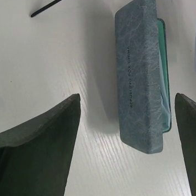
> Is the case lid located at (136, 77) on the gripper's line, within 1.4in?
No
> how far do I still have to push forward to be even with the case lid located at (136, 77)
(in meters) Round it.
0.06
